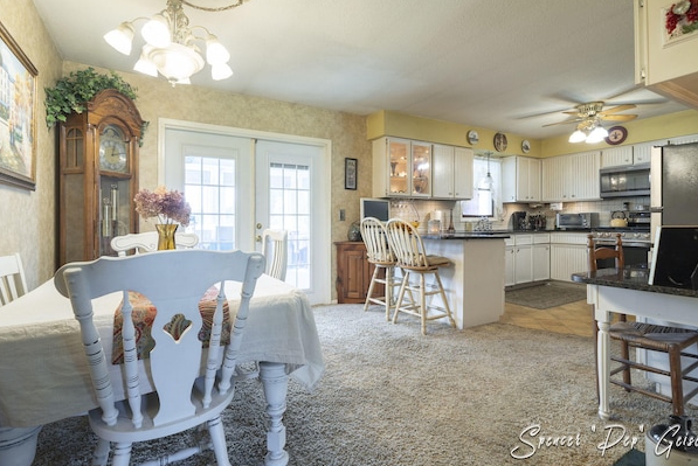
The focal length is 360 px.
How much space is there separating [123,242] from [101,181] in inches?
38.6

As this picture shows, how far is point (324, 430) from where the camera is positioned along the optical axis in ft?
5.56

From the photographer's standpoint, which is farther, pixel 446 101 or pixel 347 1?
pixel 446 101

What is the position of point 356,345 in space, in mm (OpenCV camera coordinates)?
(55, 926, 2932)

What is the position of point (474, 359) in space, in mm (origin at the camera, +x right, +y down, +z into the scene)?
(913, 926, 2617)

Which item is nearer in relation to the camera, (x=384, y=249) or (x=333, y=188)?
(x=384, y=249)

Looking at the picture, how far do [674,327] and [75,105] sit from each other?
413 cm

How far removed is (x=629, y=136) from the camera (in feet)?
16.9

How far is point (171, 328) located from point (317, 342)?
55 centimetres

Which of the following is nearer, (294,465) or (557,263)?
(294,465)

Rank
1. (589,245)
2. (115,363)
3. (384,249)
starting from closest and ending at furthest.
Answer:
(115,363)
(589,245)
(384,249)

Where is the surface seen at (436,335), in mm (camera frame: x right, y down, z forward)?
(775, 915, 3170)

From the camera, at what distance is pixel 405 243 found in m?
3.36

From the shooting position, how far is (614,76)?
3.54m

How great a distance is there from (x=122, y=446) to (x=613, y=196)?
6.45m

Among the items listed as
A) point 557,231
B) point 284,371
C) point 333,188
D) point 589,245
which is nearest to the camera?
point 284,371

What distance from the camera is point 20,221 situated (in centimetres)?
203

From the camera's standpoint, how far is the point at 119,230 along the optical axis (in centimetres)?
311

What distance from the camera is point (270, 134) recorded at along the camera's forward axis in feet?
13.4

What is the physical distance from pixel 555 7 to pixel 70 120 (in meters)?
3.66

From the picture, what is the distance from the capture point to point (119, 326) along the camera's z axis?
40.2 inches

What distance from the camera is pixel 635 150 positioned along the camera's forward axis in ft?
16.8

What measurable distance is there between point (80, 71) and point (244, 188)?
5.56 feet
